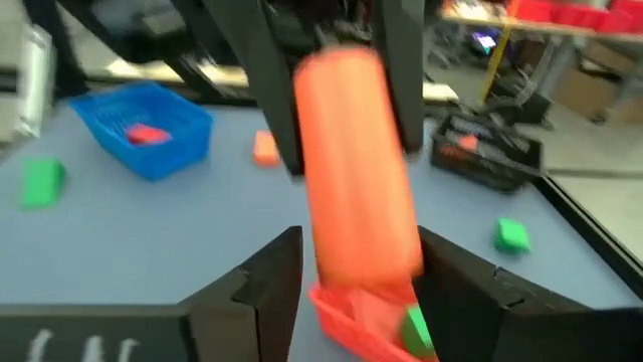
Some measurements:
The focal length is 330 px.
In the picture from the camera on the wrist, what's the up/down difference between the red-orange cylinder block near (358, 187) and the gripper's direction line, in mm?
24 millimeters up.

What's the sideways correction so the jaws line up with the red block near (144, 135), in mm?
251 millimeters left.

How far ahead of your fingertips is the green block near (43, 180), counting only the way the gripper faces, in mm?
About 235 millimeters.

